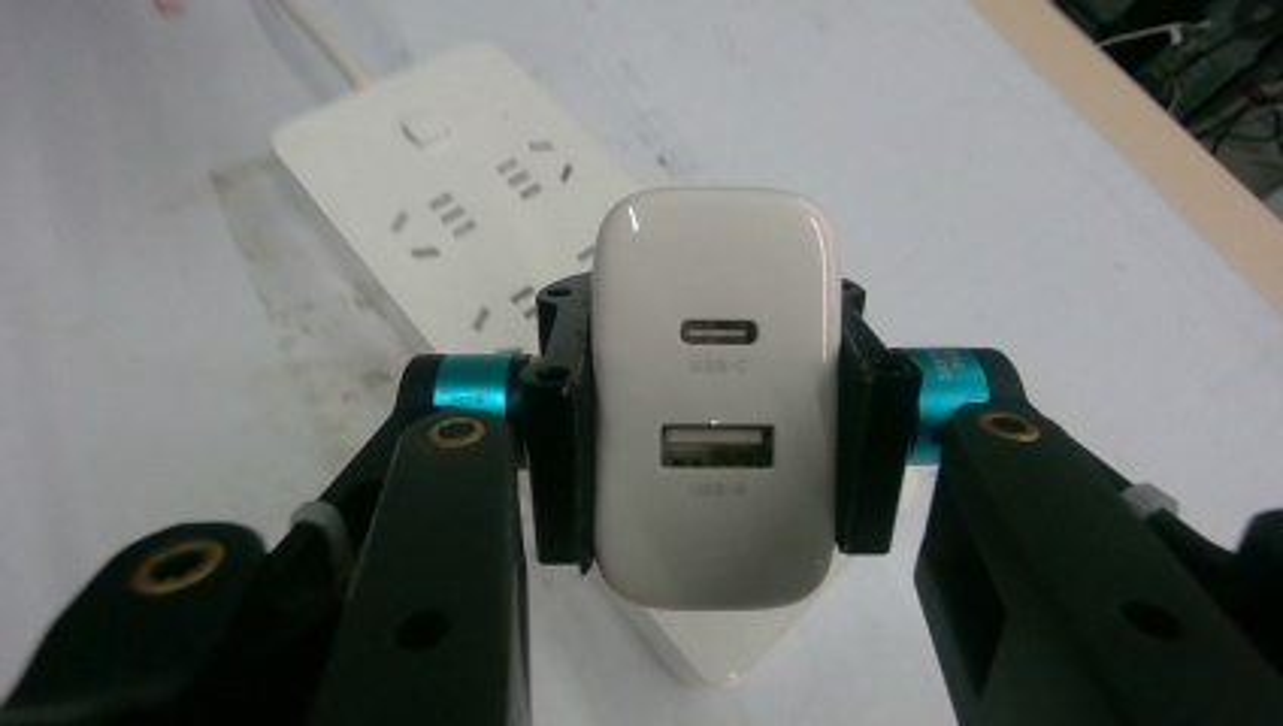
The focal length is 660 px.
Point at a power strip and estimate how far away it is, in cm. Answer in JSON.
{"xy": [461, 186], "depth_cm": 21.0}
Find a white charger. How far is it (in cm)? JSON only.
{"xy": [715, 267], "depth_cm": 9.5}
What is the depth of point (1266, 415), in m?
0.257
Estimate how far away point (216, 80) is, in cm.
25.0
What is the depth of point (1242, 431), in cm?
25.2
